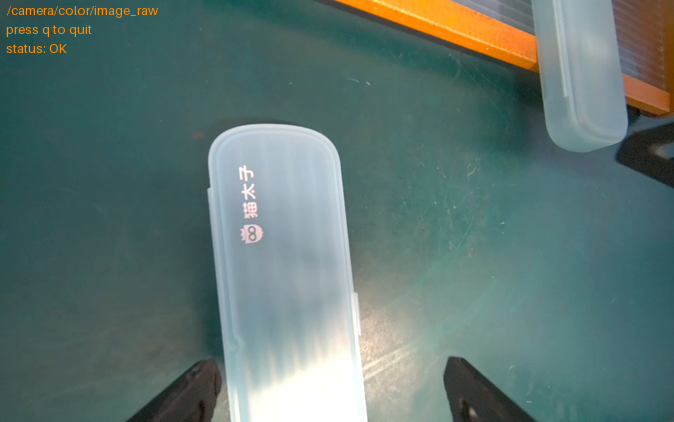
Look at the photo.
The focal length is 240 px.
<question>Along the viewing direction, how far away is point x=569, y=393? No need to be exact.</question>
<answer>Looks like 22cm.</answer>
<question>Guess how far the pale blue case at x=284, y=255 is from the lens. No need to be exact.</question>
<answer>That's 13cm.</answer>
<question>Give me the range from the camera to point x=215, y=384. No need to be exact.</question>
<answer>Roughly 9cm.</answer>
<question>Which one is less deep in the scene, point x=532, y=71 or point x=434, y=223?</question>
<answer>Point x=434, y=223 is in front.</answer>
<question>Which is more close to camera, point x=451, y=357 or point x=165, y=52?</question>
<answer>Point x=451, y=357 is the nearer one.</answer>
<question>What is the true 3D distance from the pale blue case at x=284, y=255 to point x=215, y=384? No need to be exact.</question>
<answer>roughly 6cm</answer>
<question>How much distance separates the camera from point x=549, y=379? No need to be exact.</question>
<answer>That's 21cm.</answer>
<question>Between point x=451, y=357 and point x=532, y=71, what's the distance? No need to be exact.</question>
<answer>About 26cm, straight-line.</answer>
